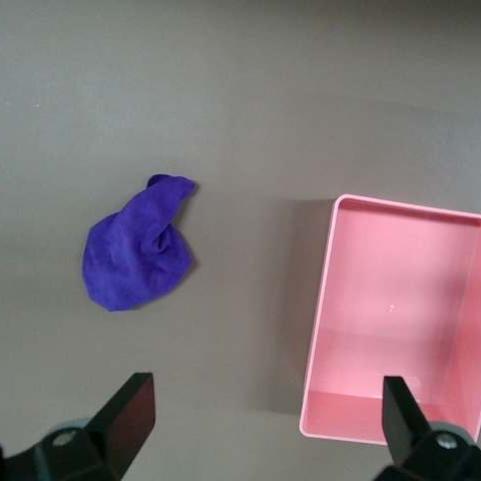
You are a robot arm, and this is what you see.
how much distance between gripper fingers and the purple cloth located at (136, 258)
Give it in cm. ~42.2 centimeters.
